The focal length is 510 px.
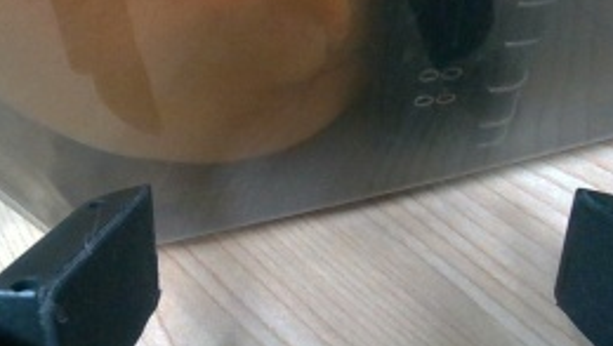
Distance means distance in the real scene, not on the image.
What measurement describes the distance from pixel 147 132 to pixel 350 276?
0.209 ft

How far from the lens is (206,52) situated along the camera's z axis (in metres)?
0.089

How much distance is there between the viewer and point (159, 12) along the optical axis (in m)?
0.082

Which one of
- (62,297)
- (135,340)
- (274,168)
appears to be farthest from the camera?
(274,168)

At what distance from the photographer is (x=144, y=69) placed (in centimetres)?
8.2

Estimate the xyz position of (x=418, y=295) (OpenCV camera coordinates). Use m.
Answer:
(0.027, 0.029, 0.121)

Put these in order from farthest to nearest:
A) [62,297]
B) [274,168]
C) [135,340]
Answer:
[274,168] > [135,340] > [62,297]

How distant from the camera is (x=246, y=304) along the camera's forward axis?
12.5 centimetres

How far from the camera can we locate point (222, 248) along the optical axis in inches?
5.34

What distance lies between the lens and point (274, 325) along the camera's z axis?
0.395ft

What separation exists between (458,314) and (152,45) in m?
0.088

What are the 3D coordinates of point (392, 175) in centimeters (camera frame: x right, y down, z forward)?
(2.2, 0.1, 12.9)

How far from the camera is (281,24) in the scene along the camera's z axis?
86mm

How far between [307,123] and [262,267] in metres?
0.043

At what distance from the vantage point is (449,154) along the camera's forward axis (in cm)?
12.6

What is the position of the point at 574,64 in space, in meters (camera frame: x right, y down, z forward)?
(0.057, -0.023, 0.110)

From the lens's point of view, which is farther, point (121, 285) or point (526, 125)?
point (526, 125)

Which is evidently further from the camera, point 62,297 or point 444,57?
point 444,57

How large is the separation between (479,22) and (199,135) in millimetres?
55

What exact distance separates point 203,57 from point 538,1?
0.201 ft

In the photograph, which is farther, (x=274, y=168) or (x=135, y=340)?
(x=274, y=168)

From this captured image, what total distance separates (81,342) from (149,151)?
1.38 inches

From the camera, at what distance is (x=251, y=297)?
0.413ft
